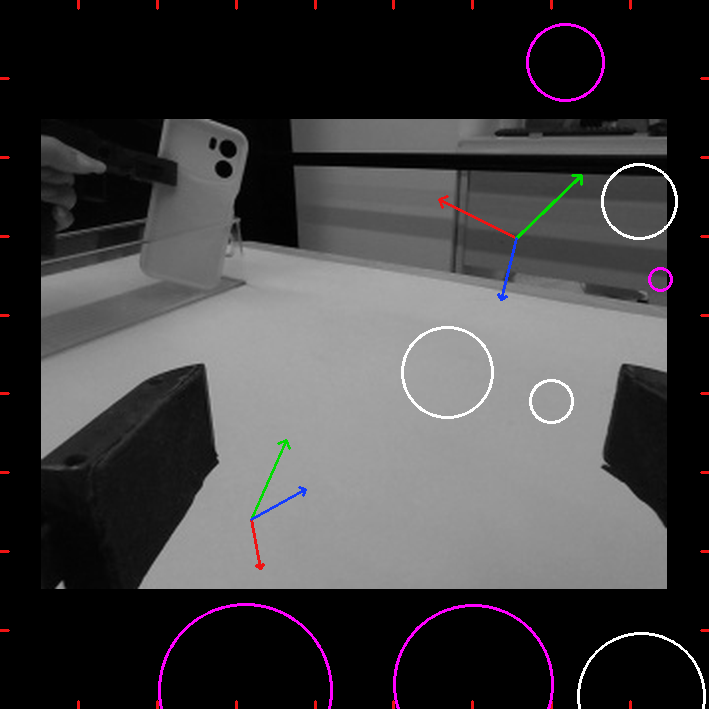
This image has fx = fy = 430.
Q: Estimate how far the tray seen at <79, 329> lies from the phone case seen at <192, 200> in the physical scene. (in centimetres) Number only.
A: 16.7
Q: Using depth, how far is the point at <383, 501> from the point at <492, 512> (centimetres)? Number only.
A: 5.0
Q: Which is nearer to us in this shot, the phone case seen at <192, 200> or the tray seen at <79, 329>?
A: tray
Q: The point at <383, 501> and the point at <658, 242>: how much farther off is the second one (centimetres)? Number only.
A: 98.9
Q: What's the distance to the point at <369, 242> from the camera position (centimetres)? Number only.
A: 173.4
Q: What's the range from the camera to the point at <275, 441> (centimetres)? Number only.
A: 24.6
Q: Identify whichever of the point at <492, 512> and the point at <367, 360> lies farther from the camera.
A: point at <367, 360>
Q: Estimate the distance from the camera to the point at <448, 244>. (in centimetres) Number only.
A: 153.8
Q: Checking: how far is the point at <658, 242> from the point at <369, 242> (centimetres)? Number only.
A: 98.2
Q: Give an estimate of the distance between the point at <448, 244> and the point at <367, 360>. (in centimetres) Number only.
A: 131.8
